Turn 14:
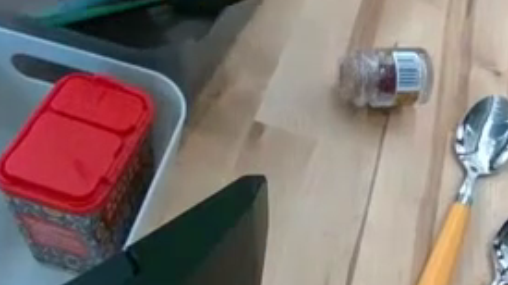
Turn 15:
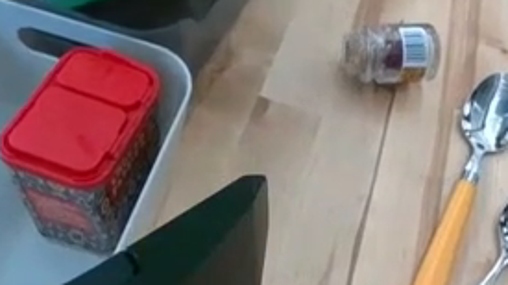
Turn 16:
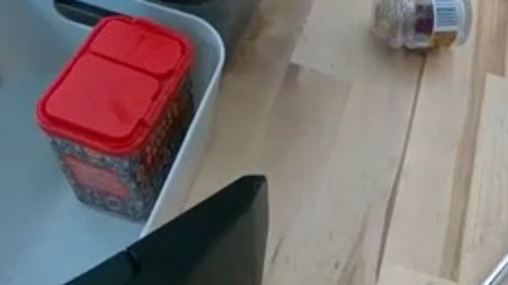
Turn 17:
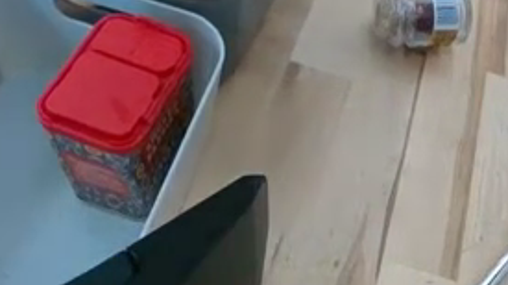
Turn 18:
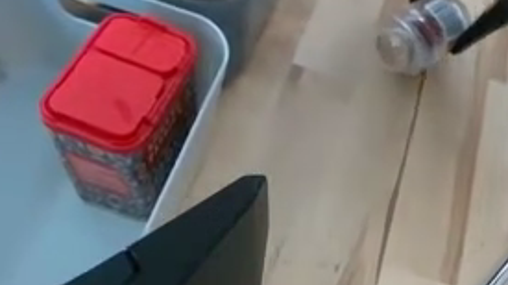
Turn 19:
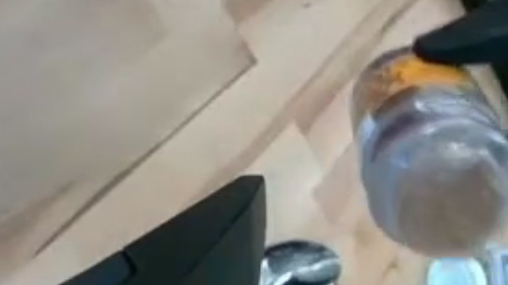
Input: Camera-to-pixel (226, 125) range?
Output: 34.8 centimetres
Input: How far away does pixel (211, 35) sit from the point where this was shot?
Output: 35.0 centimetres
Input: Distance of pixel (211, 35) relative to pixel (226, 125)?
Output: 5.2 centimetres
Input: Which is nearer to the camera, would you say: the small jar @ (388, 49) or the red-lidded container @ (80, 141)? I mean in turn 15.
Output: the red-lidded container
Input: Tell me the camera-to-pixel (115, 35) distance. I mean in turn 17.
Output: 28.3 centimetres
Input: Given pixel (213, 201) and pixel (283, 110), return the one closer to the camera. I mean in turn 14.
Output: pixel (213, 201)
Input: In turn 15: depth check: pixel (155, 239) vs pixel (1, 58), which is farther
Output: pixel (1, 58)
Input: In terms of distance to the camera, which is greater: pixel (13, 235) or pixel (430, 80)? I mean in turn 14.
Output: pixel (430, 80)
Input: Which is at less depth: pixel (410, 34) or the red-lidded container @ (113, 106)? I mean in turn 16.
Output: the red-lidded container @ (113, 106)
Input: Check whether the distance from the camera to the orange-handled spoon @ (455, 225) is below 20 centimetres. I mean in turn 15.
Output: no
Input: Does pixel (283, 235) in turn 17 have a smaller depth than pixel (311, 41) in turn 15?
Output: yes
